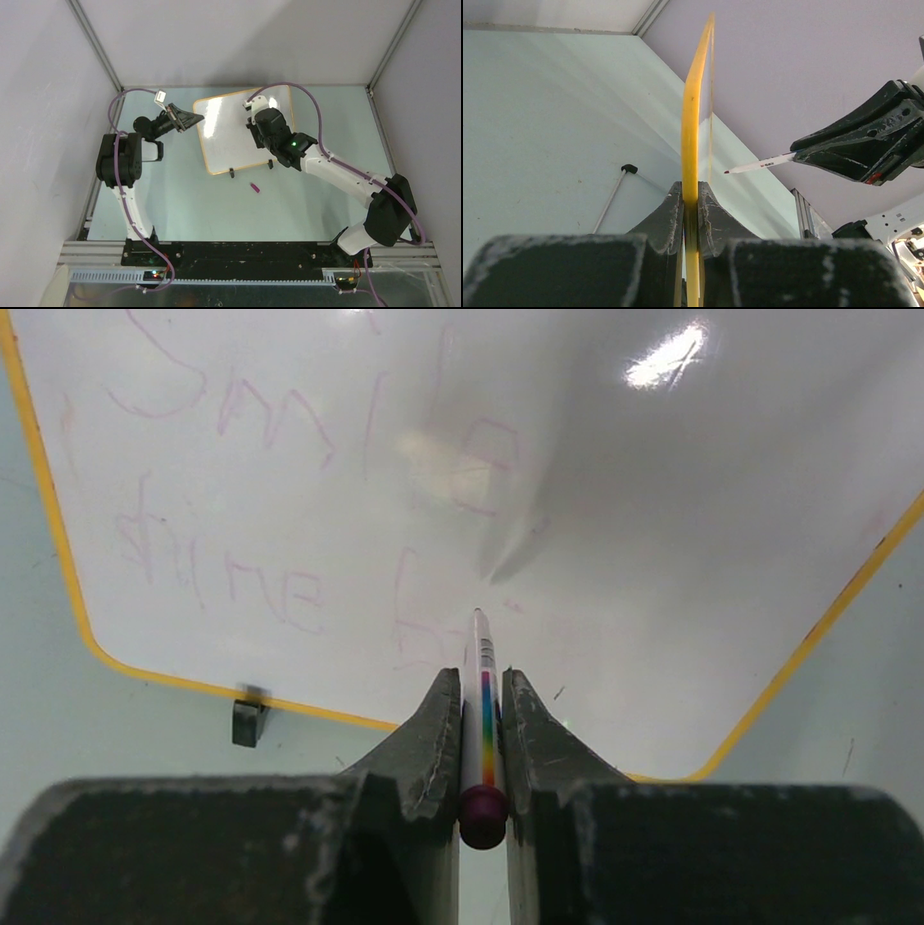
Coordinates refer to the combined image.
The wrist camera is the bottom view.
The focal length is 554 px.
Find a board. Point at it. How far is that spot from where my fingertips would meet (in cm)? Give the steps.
Where the fingertips would meet: at (484, 683), depth ≈ 14.9 cm
Board: at (657, 515), depth ≈ 22.2 cm
Forward = object depth − fingertip depth = 22.2 − 14.9 = 7.3 cm
Right of the fingertips ≈ 6.9 cm
Down from the fingertips ≈ -5.9 cm
Distance = √(forward² + right² + down²) = √(7.3² + 6.9² + (-5.9)²) = 11.6 cm
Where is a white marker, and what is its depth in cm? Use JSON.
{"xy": [483, 694], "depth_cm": 12.6}
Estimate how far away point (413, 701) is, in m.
0.296
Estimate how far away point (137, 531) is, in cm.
23.9
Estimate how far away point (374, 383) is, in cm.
19.6
